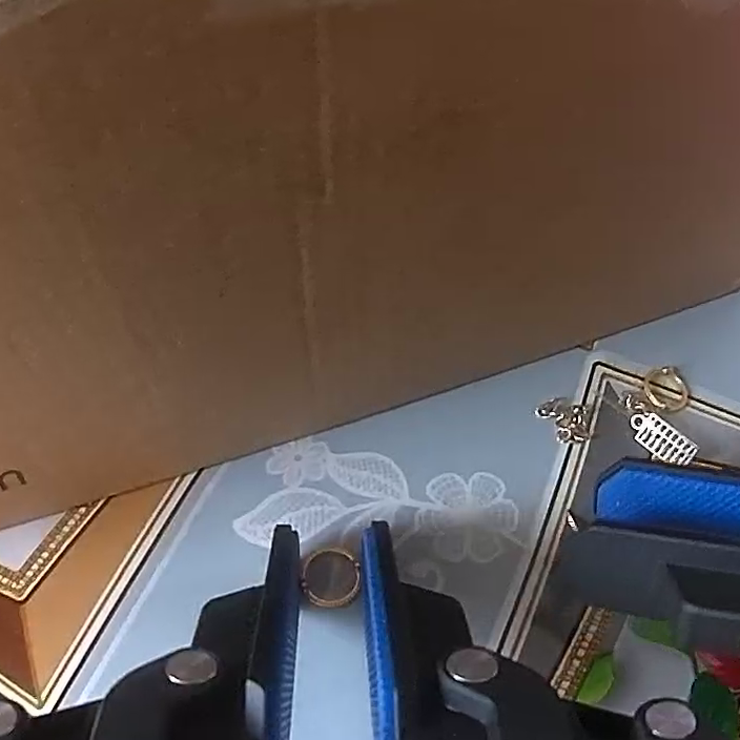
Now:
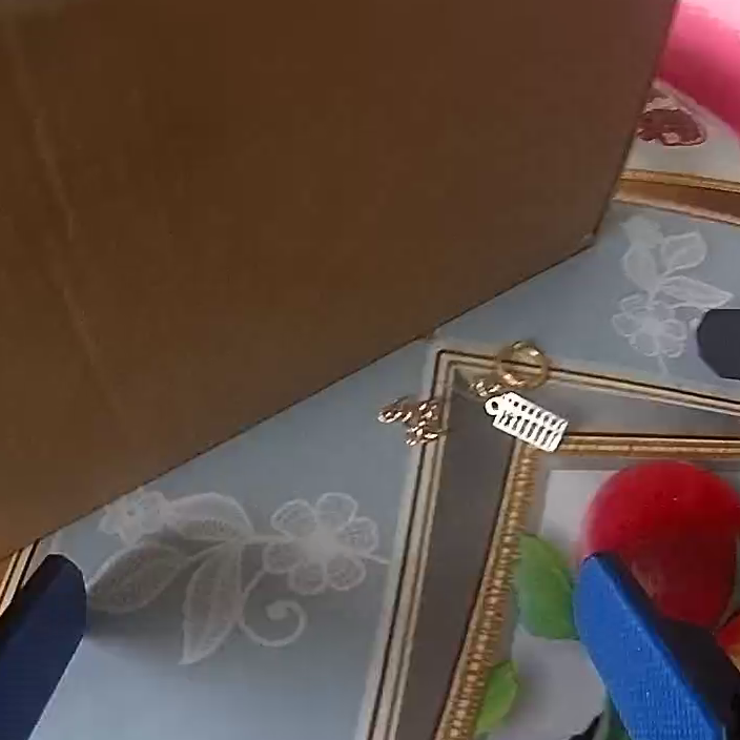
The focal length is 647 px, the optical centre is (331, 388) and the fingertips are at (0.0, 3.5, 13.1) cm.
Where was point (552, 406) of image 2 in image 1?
[687, 431]
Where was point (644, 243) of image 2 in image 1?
out of view
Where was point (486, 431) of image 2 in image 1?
[627, 443]
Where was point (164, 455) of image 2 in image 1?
[340, 410]
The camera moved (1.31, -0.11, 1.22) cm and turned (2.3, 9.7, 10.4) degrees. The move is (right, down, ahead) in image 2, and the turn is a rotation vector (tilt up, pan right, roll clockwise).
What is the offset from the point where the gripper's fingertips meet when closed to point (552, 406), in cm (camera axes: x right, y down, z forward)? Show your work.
Same point in image 1: (687, 431)
Lens distortion: too large to triangulate
Estimated depth ≈ 14.3 cm
Right of the camera ≈ 5.1 cm
Down from the camera ≈ 0.4 cm
From the fingertips = (right, down, depth) - fingertips = (5.1, 0.4, 14.3) - (0.0, 3.5, 13.1) = (5.1, -3.1, 1.2) cm
Would closing now pinch that exact spot? no
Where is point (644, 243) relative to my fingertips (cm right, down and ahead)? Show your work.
Same point in image 1: out of view, so can't triangulate
Estimated depth ≈ 17.7 cm
Right of the camera ≈ 9.5 cm
Down from the camera ≈ -4.4 cm
From the fingertips = (right, down, depth) - fingertips = (9.5, -4.4, 17.7) - (0.0, 3.5, 13.1) = (9.5, -7.9, 4.6) cm
Would closing now pinch that exact spot? no
